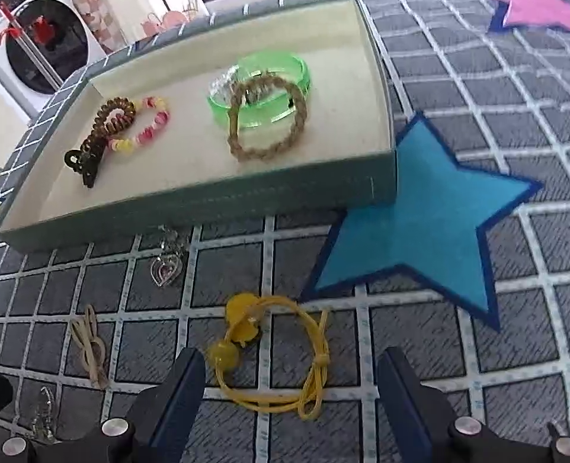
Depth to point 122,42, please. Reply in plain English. The distance from the camera to point 122,42 is 65.5 inches.
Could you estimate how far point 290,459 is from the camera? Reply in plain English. Point 290,459 is at a depth of 4.9 inches.
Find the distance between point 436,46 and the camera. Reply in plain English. Along the camera's viewing axis, point 436,46 is 9.7 inches out.
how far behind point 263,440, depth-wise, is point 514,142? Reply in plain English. Taking point 263,440 as the reference, point 514,142 is farther away by 1.8 inches.
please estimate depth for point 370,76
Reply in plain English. In camera coordinates, point 370,76 has a depth of 9.4 inches.
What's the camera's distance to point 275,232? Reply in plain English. Point 275,232 has a depth from the camera of 7.4 inches.
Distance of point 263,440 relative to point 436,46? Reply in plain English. As the crow flies, point 436,46 to point 263,440 is 11.5 inches.
